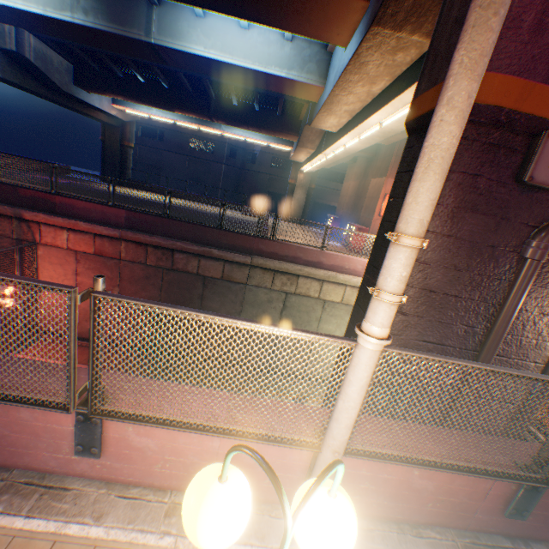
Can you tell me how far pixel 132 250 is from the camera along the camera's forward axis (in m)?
12.8

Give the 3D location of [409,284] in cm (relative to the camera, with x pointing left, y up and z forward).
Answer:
(-195, -14, 397)

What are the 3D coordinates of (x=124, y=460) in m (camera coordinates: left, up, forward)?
(1.54, -1.91, 2.83)

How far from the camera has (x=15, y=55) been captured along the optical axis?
16891 mm

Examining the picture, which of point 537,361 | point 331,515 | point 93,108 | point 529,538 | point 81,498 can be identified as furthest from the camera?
point 93,108

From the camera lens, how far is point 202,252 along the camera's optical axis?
1276 centimetres

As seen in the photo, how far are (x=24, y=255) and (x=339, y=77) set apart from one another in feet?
50.2

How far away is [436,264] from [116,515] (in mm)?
4688

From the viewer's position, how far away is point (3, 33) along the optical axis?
15258 mm

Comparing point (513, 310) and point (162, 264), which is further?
point (162, 264)

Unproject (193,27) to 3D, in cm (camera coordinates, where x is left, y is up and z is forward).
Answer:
(320, 978, 1084)

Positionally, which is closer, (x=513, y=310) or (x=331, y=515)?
(x=331, y=515)

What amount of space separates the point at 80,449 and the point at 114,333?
13.1 meters

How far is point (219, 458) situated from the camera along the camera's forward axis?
2.84m

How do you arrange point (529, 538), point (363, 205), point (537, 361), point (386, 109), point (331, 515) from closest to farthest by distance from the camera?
point (331, 515) → point (529, 538) → point (537, 361) → point (386, 109) → point (363, 205)

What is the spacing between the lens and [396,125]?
9.59 m

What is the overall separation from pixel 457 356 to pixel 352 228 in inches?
747

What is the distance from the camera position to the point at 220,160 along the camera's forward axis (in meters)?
42.2

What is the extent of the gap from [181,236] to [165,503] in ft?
37.3

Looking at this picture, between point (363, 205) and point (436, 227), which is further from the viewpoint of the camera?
point (363, 205)

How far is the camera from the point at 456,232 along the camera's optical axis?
12.2ft

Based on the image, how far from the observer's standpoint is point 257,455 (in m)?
0.94

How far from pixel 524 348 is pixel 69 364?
5942mm
